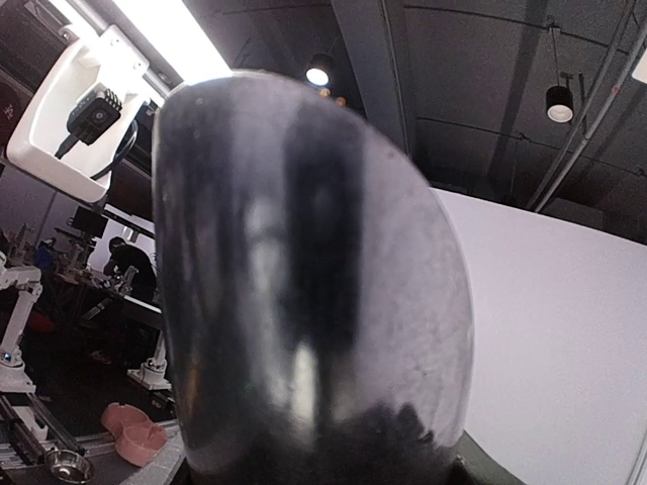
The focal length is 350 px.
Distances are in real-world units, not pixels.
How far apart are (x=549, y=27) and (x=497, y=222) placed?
7.773 feet

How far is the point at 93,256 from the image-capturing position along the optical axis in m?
3.253

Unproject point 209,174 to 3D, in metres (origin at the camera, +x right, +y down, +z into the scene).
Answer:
(-0.017, -0.011, 0.054)

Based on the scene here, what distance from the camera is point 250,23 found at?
271.0 cm

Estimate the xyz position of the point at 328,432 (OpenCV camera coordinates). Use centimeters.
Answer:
(0.2, 3.3, 5.3)

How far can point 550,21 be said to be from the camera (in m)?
1.838

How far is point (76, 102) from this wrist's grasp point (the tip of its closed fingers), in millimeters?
363

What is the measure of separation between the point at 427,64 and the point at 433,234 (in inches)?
129.33

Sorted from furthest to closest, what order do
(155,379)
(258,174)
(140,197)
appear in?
(140,197)
(155,379)
(258,174)

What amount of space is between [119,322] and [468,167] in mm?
4335

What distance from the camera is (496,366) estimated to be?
643 mm

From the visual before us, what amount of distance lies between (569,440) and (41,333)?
3227 millimetres

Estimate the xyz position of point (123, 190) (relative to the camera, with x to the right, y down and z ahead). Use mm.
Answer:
(-2258, -586, 3683)

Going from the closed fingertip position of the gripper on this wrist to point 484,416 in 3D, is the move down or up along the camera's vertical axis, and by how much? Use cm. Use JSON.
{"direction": "down", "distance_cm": 32.4}

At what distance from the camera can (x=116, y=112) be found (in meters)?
0.277

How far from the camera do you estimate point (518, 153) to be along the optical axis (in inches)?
129.34

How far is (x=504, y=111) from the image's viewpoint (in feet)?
9.414

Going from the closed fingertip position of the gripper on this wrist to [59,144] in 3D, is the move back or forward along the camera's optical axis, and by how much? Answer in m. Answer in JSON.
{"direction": "forward", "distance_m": 0.179}

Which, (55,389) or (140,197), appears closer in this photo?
(55,389)

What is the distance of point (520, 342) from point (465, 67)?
9.086 feet

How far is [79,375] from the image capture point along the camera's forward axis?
7.774 feet

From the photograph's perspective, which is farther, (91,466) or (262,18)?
(262,18)

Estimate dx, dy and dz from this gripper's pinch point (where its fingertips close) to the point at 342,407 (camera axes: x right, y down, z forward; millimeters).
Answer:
(3, -24, -40)

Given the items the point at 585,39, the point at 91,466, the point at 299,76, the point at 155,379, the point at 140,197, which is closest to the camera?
the point at 91,466

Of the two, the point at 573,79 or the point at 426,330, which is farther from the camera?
the point at 573,79

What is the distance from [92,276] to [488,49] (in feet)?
13.564

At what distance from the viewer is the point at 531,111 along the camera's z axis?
2708 mm
